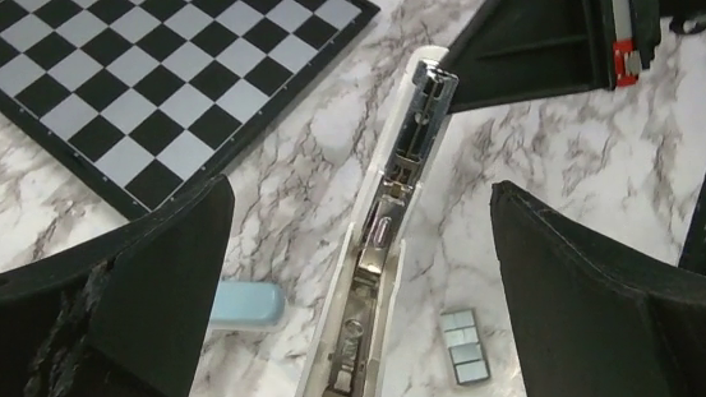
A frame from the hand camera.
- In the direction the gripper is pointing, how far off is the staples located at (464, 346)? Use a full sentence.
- For the fingertips to be even with the staples located at (464, 346), the arm must advance 3.8 centimetres.
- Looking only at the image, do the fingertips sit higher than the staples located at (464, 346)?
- Yes.
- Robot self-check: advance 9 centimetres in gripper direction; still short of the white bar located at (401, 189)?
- No
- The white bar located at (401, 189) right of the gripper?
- Yes
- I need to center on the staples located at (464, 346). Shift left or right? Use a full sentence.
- Compared with the jaws, the staples located at (464, 346) is off to the right.
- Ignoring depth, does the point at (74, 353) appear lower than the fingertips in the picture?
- Yes.
